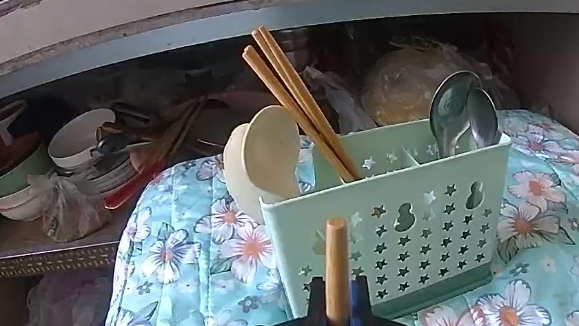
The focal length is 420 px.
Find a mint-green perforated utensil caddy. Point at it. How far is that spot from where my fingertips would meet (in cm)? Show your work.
Where the fingertips would meet: pixel (338, 296), depth ≈ 13.1 cm
Mint-green perforated utensil caddy: pixel (422, 212), depth ≈ 29.3 cm
Forward = object depth - fingertip depth = 29.3 - 13.1 = 16.2 cm
Right of the fingertips ≈ 5.9 cm
Down from the fingertips ≈ -1.6 cm
Total distance = √(forward² + right² + down²) = √(16.2² + 5.9² + (-1.6)²) = 17.3 cm
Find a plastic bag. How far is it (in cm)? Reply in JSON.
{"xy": [69, 302], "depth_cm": 87.9}
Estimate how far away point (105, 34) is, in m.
0.360
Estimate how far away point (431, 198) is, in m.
0.289
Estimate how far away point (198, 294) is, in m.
0.362
